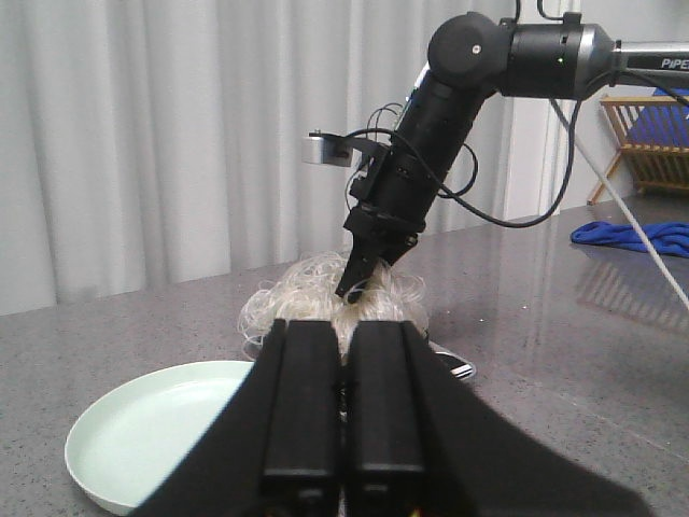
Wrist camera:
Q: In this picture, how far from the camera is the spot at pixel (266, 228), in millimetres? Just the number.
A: 874
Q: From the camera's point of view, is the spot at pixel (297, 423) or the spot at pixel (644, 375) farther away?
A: spot at pixel (644, 375)
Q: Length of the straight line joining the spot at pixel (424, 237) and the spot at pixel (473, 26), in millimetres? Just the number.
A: 639
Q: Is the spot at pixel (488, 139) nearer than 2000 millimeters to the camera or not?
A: Yes.
